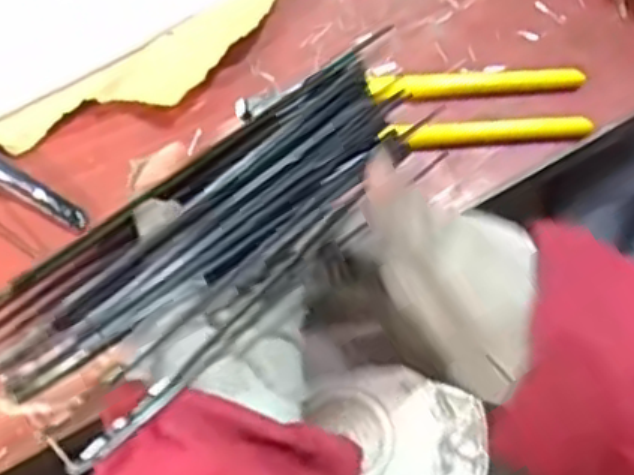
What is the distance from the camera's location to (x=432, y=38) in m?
0.550

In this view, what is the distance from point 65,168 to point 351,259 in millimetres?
200

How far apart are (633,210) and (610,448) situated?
0.377 metres

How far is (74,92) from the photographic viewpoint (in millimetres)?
528

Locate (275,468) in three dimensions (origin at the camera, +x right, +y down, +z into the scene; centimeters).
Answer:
(-1.5, 8.2, 33.9)

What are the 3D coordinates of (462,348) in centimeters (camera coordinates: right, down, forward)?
(5.9, 4.5, 38.0)

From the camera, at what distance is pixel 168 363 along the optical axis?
35.0 centimetres

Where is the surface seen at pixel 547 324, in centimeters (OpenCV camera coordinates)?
(8.6, 3.2, 34.8)

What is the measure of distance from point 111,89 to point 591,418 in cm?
31.9

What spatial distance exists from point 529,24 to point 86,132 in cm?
26.8

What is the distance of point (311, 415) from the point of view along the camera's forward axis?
83.3cm

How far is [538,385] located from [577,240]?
2.28 inches

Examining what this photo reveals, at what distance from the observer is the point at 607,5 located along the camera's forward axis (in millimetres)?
554

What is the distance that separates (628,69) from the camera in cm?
54.5

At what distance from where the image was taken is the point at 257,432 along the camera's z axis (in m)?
0.339

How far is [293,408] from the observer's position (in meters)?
0.377

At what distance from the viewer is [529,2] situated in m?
0.557

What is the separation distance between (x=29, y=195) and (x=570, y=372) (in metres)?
0.310
